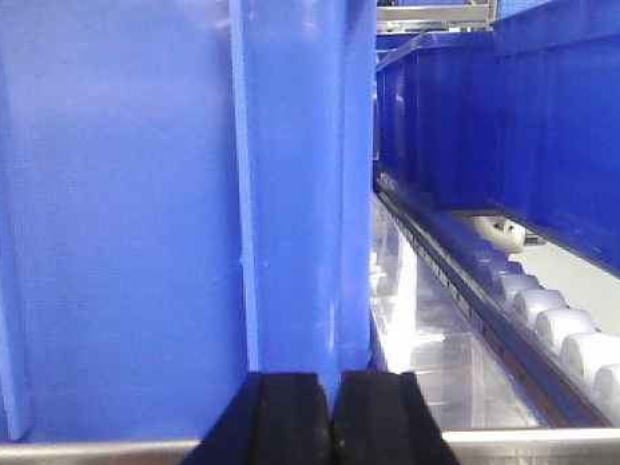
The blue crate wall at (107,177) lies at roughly 18cm from the camera.
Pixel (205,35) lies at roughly 18cm from the camera.
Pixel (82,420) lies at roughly 22cm from the camera.
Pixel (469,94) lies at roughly 58cm from the camera.
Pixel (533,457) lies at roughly 20cm from the camera.
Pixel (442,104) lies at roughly 59cm from the camera.
